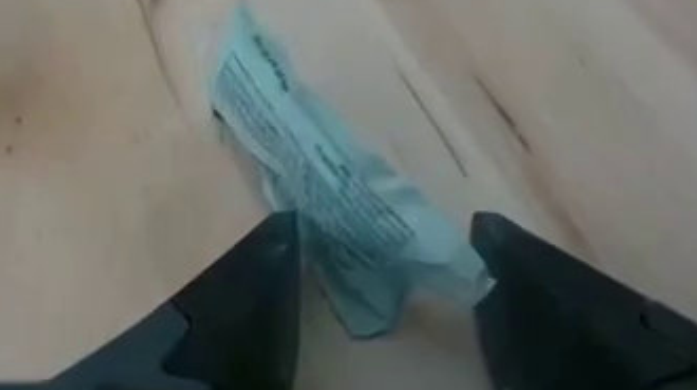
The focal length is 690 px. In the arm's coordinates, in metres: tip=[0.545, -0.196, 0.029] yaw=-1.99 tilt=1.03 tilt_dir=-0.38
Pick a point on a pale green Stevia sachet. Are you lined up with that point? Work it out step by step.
Pale green Stevia sachet: pixel (330, 184)
Going straight down, the gripper lands at: (388, 243)
Gap right in the image ≈ -0.009 m
Gap up in the image ≈ 0.003 m
Image right, in the arm's axes = (cos(yaw), sin(yaw)) = (cos(-1.99), sin(-1.99)) = (-0.407, -0.913)
Image up, in the arm's axes = (-sin(yaw), cos(yaw)) = (0.913, -0.407)
Move = gap right · image right + gap up · image up = -0.009 · (-0.407, -0.913) + 0.003 · (0.913, -0.407) = (0.006, 0.007) m
New position = tip + move = (0.545, -0.196) + (0.006, 0.007) = (0.551, -0.189) m
Length of the move = √(0.006² + 0.007²) = 0.009 m
Lined up (within 0.02 m)? 0.009 < 0.02, so yes
